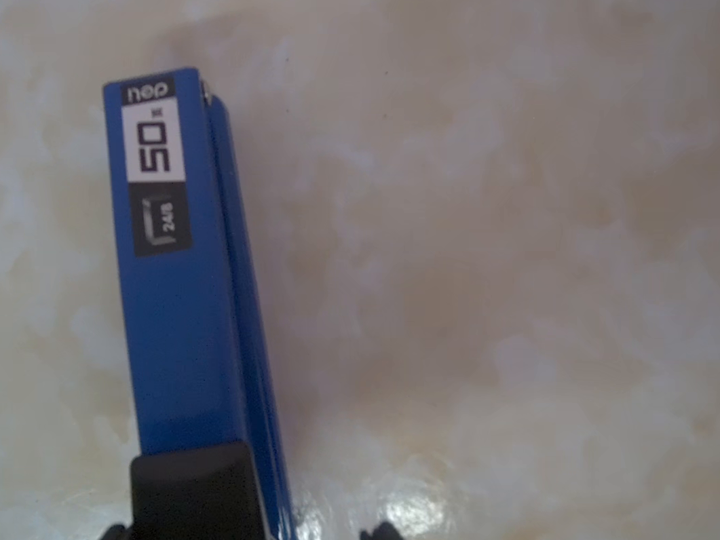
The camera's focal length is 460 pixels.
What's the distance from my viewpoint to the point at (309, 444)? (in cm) 14.2 centimeters
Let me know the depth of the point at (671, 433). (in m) 0.164 meters
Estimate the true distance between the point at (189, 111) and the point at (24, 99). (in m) 0.069 meters
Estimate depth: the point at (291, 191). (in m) 0.140 meters
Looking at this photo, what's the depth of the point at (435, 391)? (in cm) 15.0 centimeters
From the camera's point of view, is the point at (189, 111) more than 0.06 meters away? yes
